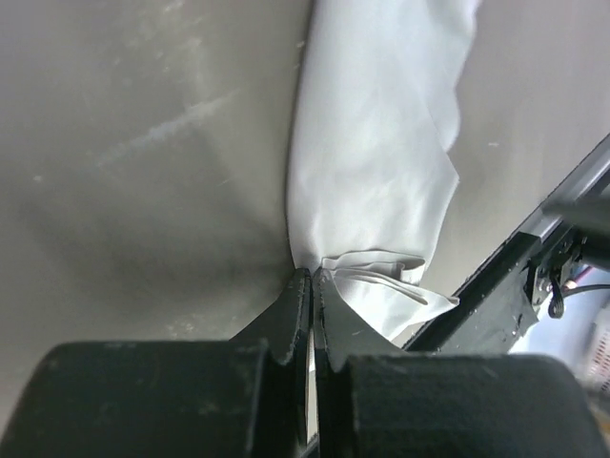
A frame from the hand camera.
(1) depth of the spot at pixel column 87, row 22
(in centimeters) Leave out the unit.
Solution: 8.3
(2) If you measured from the camera, would the spot at pixel column 510, row 338 or the spot at pixel column 226, row 310 be closer?
Solution: spot at pixel column 226, row 310
(3) How much more remote from the camera is the spot at pixel column 541, row 273 than the spot at pixel column 286, row 249? (in centimeters) Leave out the unit.
Solution: 18.5
(4) What's the camera's distance to the spot at pixel column 388, row 143? (in centimeters) Leave out the unit.
Solution: 15.5
(5) Can you estimate how far the spot at pixel column 510, row 338 is from the spot at pixel column 388, row 143? (in centimeters) Leave out the unit.
Solution: 28.0
(6) distance from camera to the spot at pixel column 57, row 384? (in centimeters) Leave out the unit.
Solution: 3.2
(7) Straight-line distance, the spot at pixel column 57, row 384 to the spot at pixel column 87, row 22? (in centimeters) Leave out the unit.
Solution: 8.4
(8) Can you measure the spot at pixel column 286, row 249 to the spot at pixel column 226, row 310? (in centimeters) Leave out the unit.
Solution: 3.2
